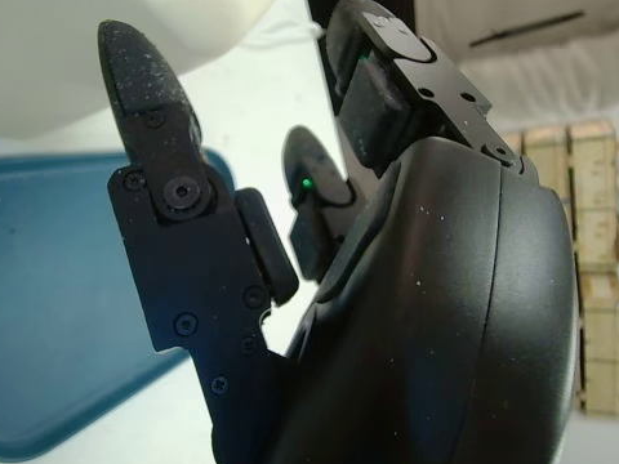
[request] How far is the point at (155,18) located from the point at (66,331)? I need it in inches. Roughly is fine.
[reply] Looks like 7 in.
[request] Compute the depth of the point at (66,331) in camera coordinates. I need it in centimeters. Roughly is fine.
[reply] The camera is 22 cm from the point at (66,331).
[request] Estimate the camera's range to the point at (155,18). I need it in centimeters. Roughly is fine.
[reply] It's 11 cm away.
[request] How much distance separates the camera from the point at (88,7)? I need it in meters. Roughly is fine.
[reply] Close to 0.11 m.
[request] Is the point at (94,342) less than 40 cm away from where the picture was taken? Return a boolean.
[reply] True
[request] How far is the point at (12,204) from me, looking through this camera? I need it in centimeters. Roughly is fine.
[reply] Close to 20 cm.
